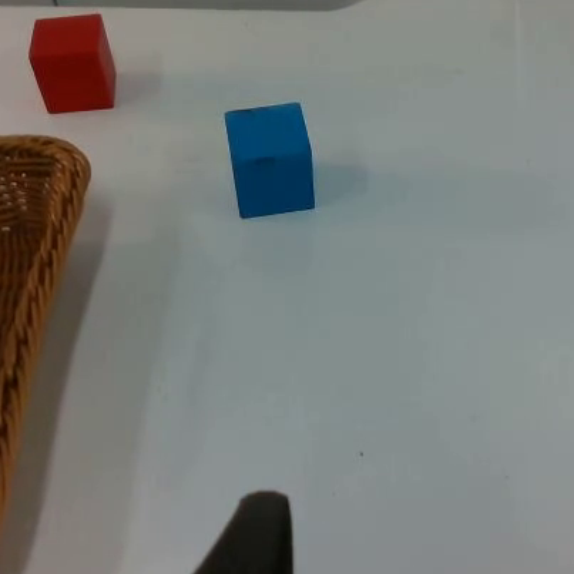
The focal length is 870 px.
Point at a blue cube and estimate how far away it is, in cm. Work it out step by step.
Position in the image: (269, 161)
Edges: (263, 105), (280, 213)
Apparent size = √((280 - 263)² + (213 - 105)²) = 109 px
True size ≈ 6.9 cm
Depth = focal length × true size / apparent size = 870 × 6.9 / 109 = 55.1 cm
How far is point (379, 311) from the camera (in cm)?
51.2
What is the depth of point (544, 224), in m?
0.555
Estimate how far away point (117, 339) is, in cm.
50.4
